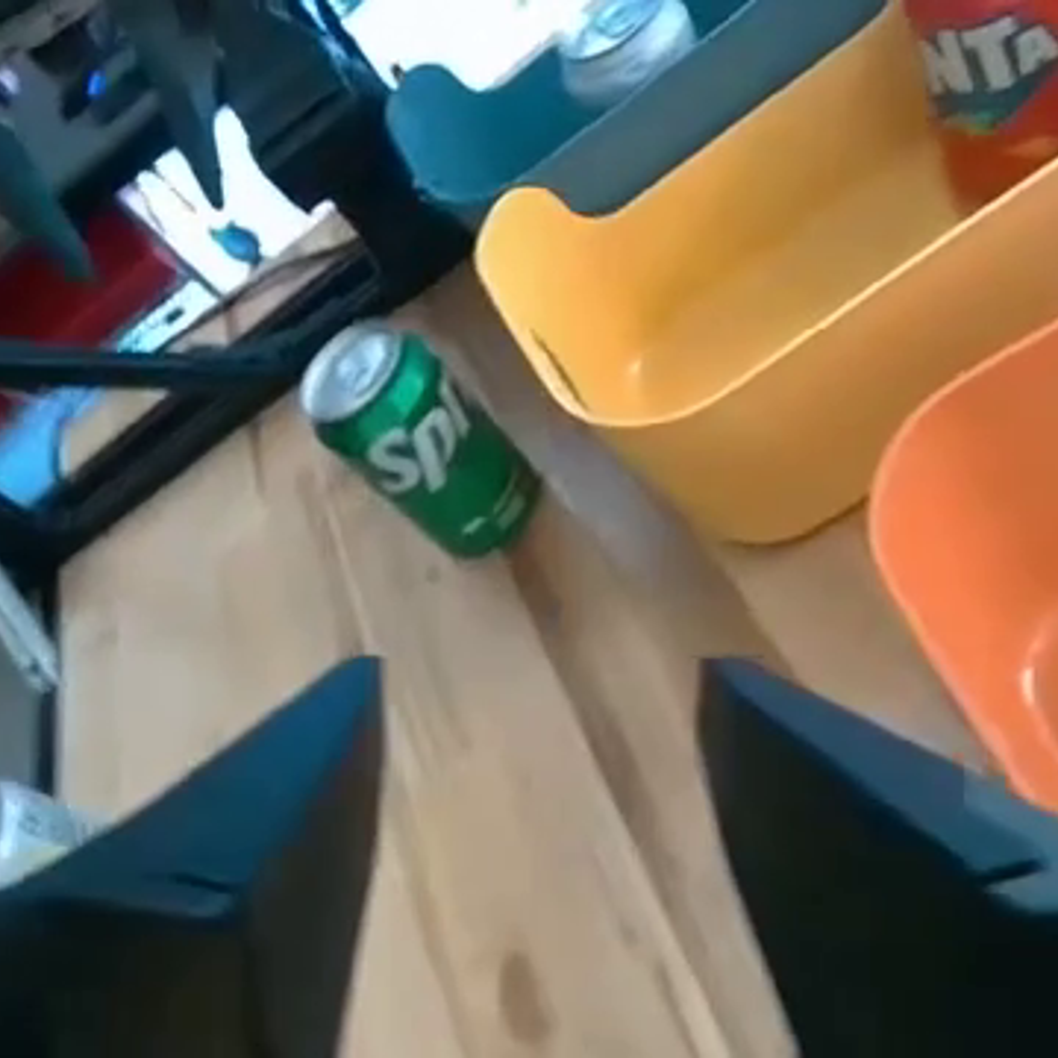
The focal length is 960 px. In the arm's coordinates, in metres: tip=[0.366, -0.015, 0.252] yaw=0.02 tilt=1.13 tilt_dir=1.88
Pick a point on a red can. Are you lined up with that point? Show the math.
Red can: pixel (1018, 72)
Where the gripper would land if it went straight down: below the image
Error right in the image: about 0.130 m
Error up in the image: about 0.299 m
Image right, in the arm's axes = (cos(yaw), sin(yaw)) = (cos(0.02), sin(0.02)) = (1.000, 0.020)
Image up, in the arm's axes = (-sin(yaw), cos(yaw)) = (-0.020, 1.000)
Move = error right * image right + error up * image up = 0.130 * (1.000, 0.020) + 0.299 * (-0.020, 1.000) = (0.124, 0.302) m
New position = tip + move = (0.366, -0.015) + (0.124, 0.302) = (0.490, 0.287) m
Distance to move = sqrt(0.124^2 + 0.302^2) = 0.326 m
Lined up (within 0.02 m)? 0.326 >= 0.02, so no
